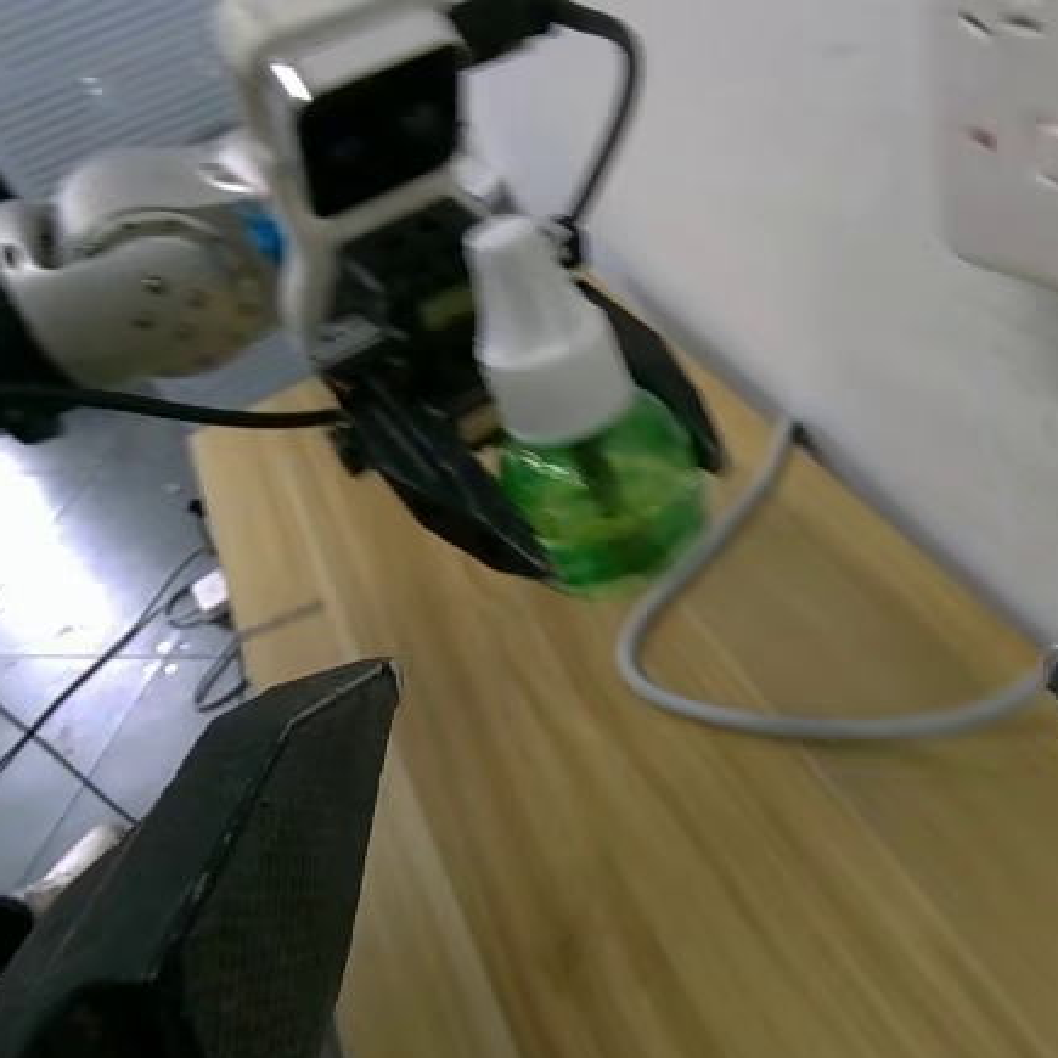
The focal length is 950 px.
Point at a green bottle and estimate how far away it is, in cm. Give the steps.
Position in the image: (601, 473)
Edges: (467, 241), (658, 572)
Apparent size = sqrt((658 - 467)^2 + (572 - 241)^2) = 382 px
Real size: about 8.6 cm
Depth = focal length * real size / apparent size = 950 * 8.6 / 382 = 21.4 cm
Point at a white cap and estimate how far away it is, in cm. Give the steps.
Position in the image: (546, 351)
Edges: (496, 220), (580, 438)
Apparent size = sqrt((580 - 496)^2 + (438 - 220)^2) = 234 px
Real size: about 4.7 cm
Depth = focal length * real size / apparent size = 950 * 4.7 / 234 = 19.1 cm
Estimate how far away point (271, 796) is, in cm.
7.1
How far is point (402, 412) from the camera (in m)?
0.242
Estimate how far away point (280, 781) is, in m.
0.073
